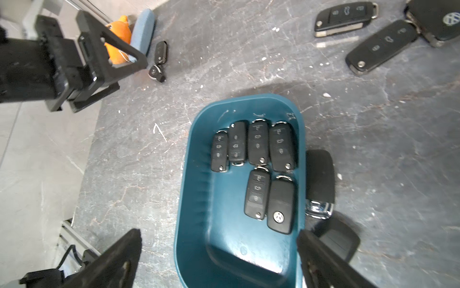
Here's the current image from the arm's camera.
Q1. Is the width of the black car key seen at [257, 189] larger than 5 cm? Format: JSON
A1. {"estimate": false}

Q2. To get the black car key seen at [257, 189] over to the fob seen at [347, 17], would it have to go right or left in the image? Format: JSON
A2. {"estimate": "right"}

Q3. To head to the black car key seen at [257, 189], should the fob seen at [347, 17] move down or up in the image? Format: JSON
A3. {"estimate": "down"}

